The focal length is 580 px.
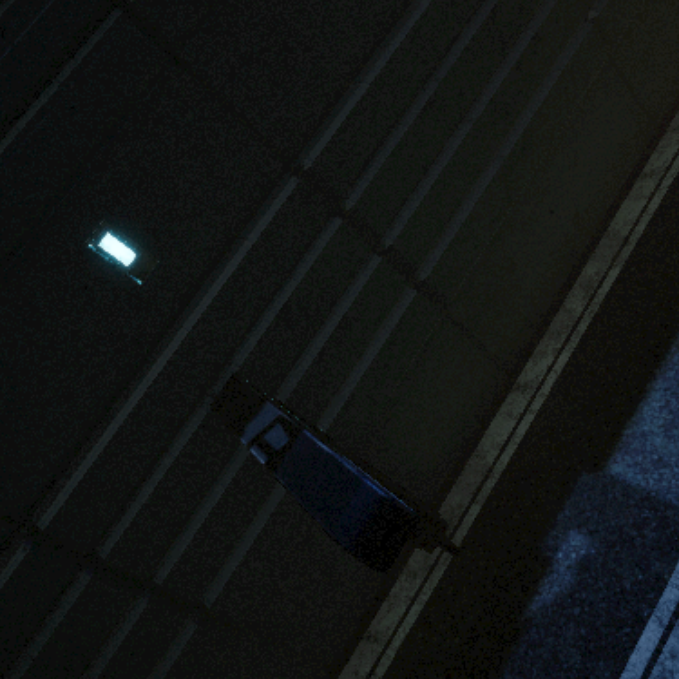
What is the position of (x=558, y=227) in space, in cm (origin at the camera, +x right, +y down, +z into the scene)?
(411, -221, 1134)

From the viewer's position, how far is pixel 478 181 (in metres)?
9.99

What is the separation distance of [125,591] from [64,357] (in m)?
3.38

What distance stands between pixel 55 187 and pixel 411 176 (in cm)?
531

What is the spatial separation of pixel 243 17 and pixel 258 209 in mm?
2674

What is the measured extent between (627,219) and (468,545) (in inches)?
266

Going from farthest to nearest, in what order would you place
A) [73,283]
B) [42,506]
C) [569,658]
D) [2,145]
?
1. [569,658]
2. [42,506]
3. [73,283]
4. [2,145]

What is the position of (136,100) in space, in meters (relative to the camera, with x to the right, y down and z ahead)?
(-2.61, -3.08, 6.87)

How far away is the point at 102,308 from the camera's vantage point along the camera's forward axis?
731 cm

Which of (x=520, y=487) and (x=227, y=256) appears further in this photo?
(x=520, y=487)

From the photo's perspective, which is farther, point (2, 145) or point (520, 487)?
point (520, 487)

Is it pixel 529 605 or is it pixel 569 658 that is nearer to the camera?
pixel 569 658

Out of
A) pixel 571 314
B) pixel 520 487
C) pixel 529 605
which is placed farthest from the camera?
pixel 571 314

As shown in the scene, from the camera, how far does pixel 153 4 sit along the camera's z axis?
21.3 feet

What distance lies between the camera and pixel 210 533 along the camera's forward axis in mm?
8707

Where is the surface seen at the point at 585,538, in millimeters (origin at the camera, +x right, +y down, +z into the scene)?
(3433, 2730, 9209)

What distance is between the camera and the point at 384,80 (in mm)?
8430

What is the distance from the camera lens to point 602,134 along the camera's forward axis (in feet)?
37.5

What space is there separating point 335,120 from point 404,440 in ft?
18.2

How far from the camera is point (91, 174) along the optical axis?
6.82 metres

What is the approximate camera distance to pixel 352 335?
30.2 feet

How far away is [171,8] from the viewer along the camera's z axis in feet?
21.7

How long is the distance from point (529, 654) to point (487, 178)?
7056mm
